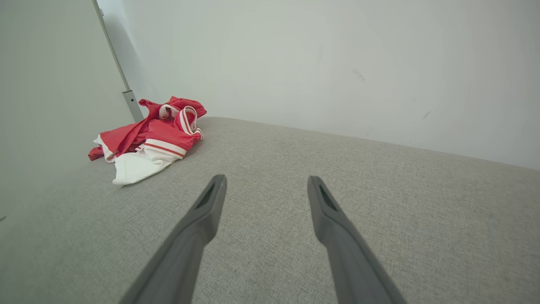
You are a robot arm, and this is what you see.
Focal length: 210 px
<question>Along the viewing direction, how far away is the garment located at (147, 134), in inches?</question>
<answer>13.8 inches.</answer>
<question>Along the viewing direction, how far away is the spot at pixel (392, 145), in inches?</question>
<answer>13.2 inches.</answer>
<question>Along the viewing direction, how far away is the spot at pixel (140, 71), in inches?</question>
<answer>40.3 inches.</answer>
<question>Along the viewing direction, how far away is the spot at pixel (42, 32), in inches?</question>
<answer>26.0 inches.</answer>
